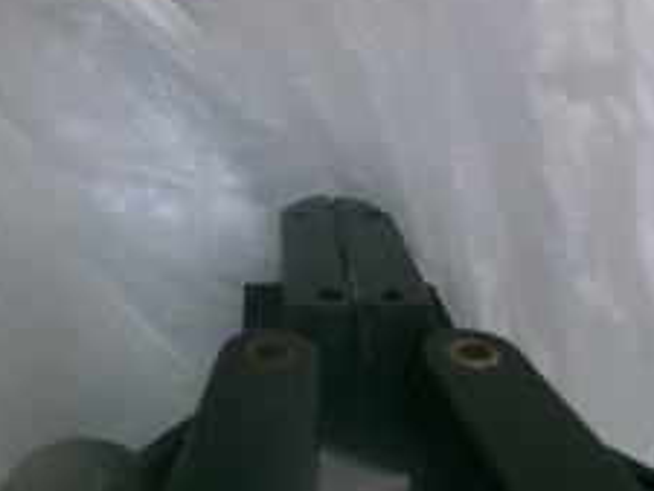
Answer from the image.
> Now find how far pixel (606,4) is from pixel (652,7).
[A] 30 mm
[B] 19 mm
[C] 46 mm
B
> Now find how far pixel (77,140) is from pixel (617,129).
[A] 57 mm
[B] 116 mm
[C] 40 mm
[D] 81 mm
B
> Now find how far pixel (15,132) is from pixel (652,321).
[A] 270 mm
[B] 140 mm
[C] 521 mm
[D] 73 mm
B
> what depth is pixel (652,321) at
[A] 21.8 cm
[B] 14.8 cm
B
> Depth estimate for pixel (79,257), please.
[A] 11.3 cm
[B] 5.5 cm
A
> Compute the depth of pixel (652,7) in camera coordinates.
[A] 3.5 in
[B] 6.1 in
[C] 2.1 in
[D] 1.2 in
B
